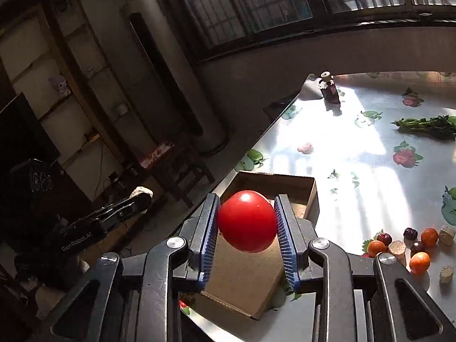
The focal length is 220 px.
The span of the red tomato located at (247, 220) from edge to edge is 3.0cm.
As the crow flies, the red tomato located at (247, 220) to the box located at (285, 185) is 41.3cm.
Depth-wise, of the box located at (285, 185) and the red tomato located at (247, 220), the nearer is the red tomato.
